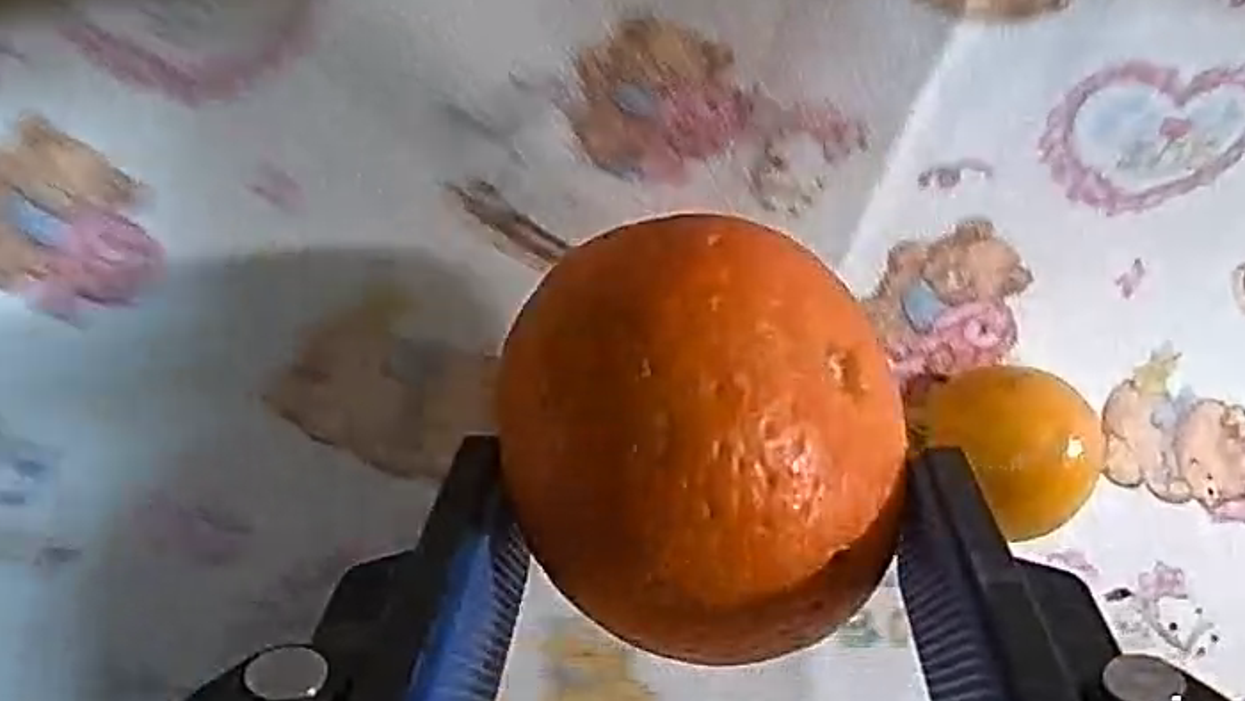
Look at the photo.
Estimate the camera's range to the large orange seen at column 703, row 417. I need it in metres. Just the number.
0.100
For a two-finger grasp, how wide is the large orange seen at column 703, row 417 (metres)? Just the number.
0.041
